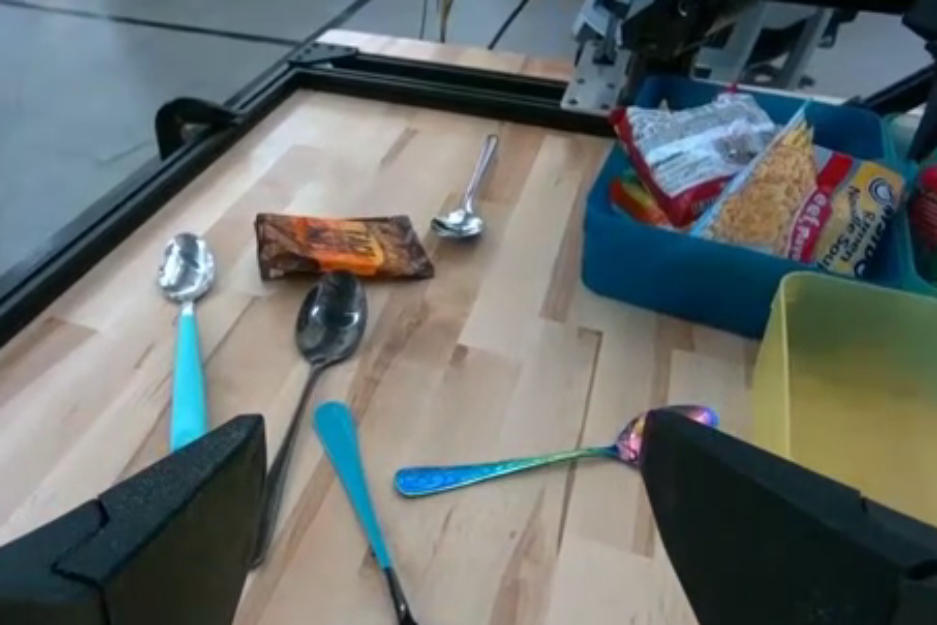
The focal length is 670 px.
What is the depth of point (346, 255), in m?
0.472
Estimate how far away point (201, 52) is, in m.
3.196
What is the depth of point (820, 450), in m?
0.369
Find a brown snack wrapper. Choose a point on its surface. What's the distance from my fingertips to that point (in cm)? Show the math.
Where the fingertips would meet: at (457, 440), depth ≈ 11.0 cm
Brown snack wrapper: at (309, 245), depth ≈ 46.9 cm
Ahead = object depth - fingertip depth = 46.9 - 11.0 = 35.9 cm
Right of the fingertips ≈ -7.0 cm
Down from the fingertips ≈ -7.3 cm
Straight-line distance = sqrt(ahead^2 + right^2 + down^2) = sqrt(35.9^2 + (-7.0)^2 + (-7.3)^2) = 37.3 cm
